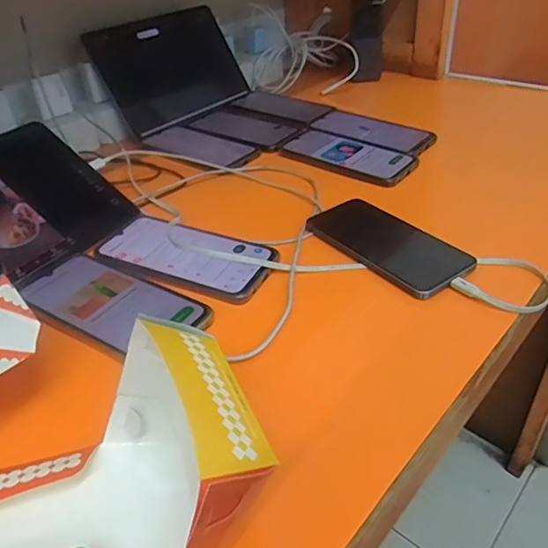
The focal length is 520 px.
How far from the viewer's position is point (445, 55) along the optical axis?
859 millimetres

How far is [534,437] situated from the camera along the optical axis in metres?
1.096

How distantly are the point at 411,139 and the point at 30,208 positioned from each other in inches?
19.05

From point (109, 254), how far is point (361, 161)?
1.038 feet

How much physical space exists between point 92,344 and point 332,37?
2.364 feet

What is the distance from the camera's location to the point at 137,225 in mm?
537

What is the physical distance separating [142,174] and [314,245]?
267 millimetres

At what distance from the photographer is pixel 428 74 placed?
2.929ft

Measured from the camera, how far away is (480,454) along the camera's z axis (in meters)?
1.195

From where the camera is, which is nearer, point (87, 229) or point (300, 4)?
point (87, 229)

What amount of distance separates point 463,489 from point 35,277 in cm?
104.3

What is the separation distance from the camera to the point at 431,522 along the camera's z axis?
1.087 m

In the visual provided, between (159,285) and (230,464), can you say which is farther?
(159,285)

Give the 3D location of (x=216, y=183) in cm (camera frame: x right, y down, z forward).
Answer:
(-7.1, -11.0, 63.0)

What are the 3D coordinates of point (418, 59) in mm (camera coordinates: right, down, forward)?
(250, -372, 894)

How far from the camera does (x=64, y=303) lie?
1.440 feet

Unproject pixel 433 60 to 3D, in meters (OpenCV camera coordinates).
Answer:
(0.271, -0.364, 0.877)

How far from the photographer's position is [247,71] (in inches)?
34.11

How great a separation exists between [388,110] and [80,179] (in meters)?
0.612

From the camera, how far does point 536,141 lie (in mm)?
891

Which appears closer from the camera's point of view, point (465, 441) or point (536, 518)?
point (536, 518)

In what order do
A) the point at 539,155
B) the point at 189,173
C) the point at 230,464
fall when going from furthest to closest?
the point at 539,155
the point at 189,173
the point at 230,464

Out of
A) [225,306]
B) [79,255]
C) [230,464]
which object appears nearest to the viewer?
[230,464]
